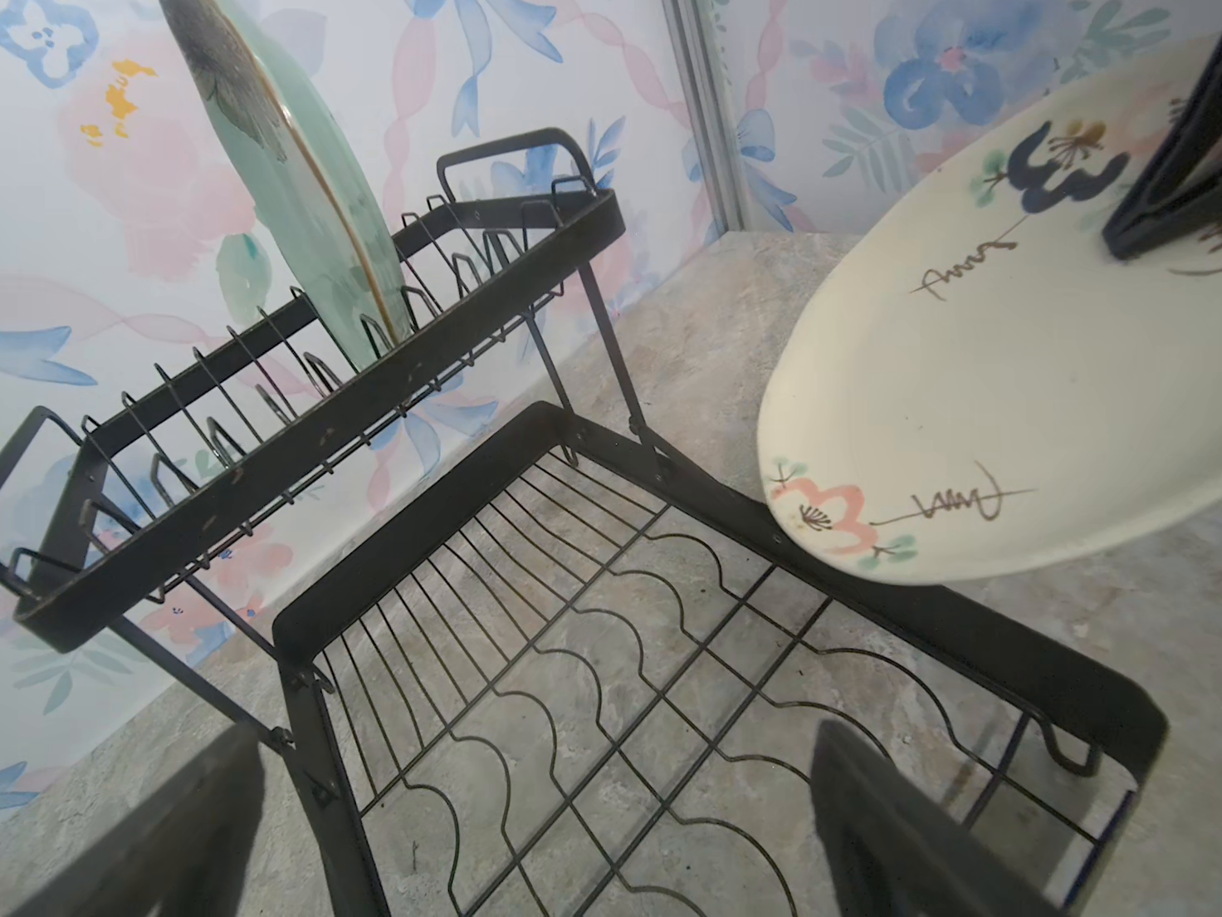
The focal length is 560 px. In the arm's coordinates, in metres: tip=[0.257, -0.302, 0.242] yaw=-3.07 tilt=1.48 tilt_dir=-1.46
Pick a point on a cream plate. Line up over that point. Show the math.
Cream plate: pixel (1022, 395)
Going straight down, the gripper lands: below the picture
Error right in the picture ≈ 0.156 m
Error up in the picture ≈ 0.115 m
Picture right, in the arm's axes = (cos(yaw), sin(yaw)) = (cos(-3.07), sin(-3.07)) = (-0.997, -0.072)
Picture up, in the arm's axes = (-sin(yaw), cos(yaw)) = (0.072, -0.997)
Move = error right · picture right + error up · picture up = 0.156 · (-0.997, -0.072) + 0.115 · (0.072, -0.997) = (-0.147, -0.126) m
New position = tip + move = (0.257, -0.302) + (-0.147, -0.126) = (0.110, -0.428) m
Distance to move = √((-0.147)² + (-0.126)²) = 0.194 m
Lined up to begin with (within 0.02 m)? 0.194 ≥ 0.02, so no
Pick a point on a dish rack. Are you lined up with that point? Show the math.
Dish rack: pixel (568, 669)
Going straight down, the gripper lands: below the picture
Error right in the picture ≈ -0.070 m
Error up in the picture ≈ 0.179 m
Picture right, in the arm's axes = (cos(yaw), sin(yaw)) = (cos(-3.07), sin(-3.07)) = (-0.997, -0.072)
Picture up, in the arm's axes = (-sin(yaw), cos(yaw)) = (0.072, -0.997)
Move = error right · picture right + error up · picture up = -0.070 · (-0.997, -0.072) + 0.179 · (0.072, -0.997) = (0.083, -0.173) m
New position = tip + move = (0.257, -0.302) + (0.083, -0.173) = (0.340, -0.475) m
Distance to move = √(0.083² + (-0.173)²) = 0.192 m
Lined up (within 0.02 m)? 0.192 ≥ 0.02, so no
